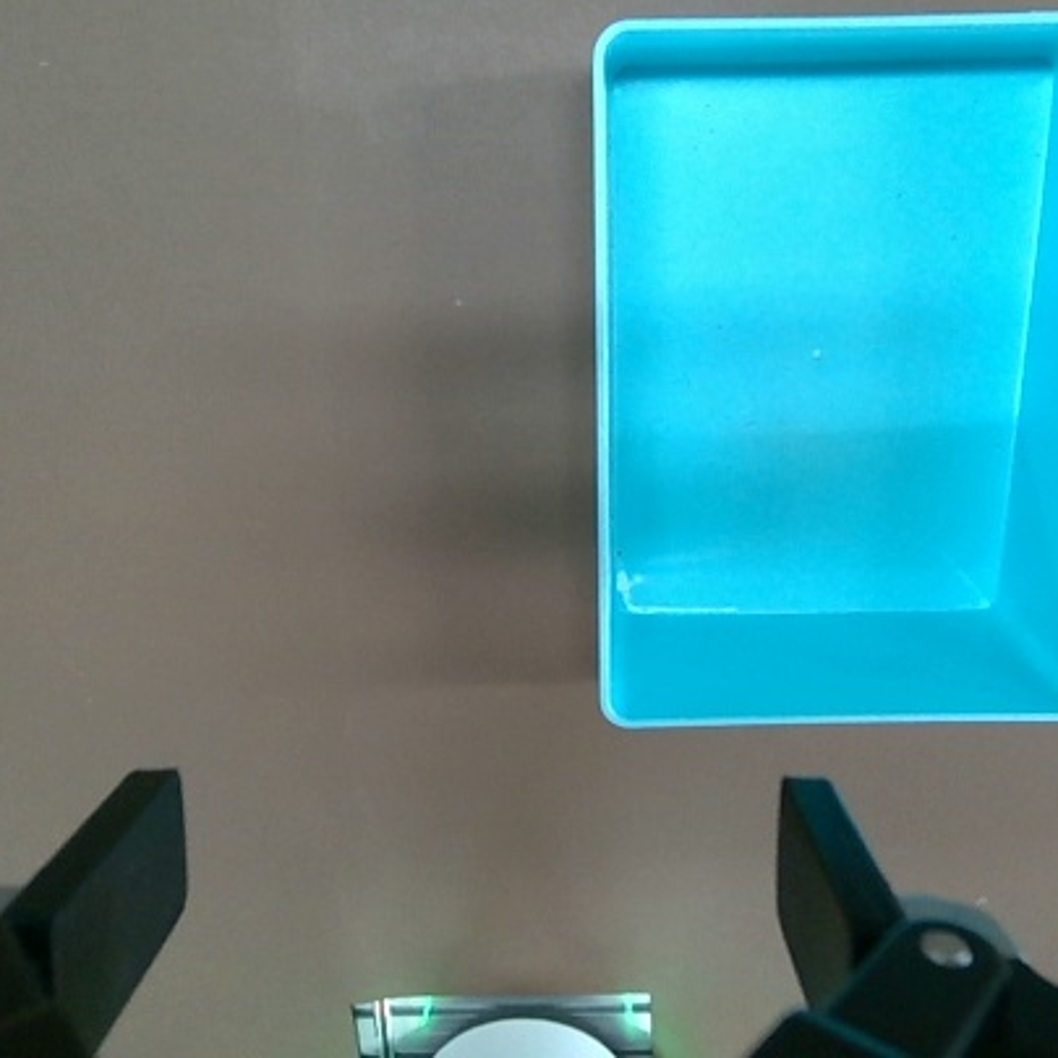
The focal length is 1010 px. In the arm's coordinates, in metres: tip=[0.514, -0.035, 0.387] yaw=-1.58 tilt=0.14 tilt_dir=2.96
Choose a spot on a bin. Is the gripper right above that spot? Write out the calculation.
Bin: at (863, 364)
Spot straight below the gripper: (547, 363)
Gap right in the image ≈ 0.168 m
Gap up in the image ≈ -0.001 m
Image right, in the arm's axes = (cos(yaw), sin(yaw)) = (cos(-1.58), sin(-1.58)) = (-0.009, -1.000)
Image up, in the arm's axes = (-sin(yaw), cos(yaw)) = (1.000, -0.009)
Move = gap right · image right + gap up · image up = 0.168 · (-0.009, -1.000) + (-0.001) · (1.000, -0.009) = (-0.003, -0.168) m
Goal = tip + move = (0.514, -0.035) + (-0.003, -0.168) = (0.511, -0.203) m
Length of the move = √((-0.003)² + (-0.168)²) = 0.168 m
Lined up (within 0.02 m)? 0.168 ≥ 0.02, so no
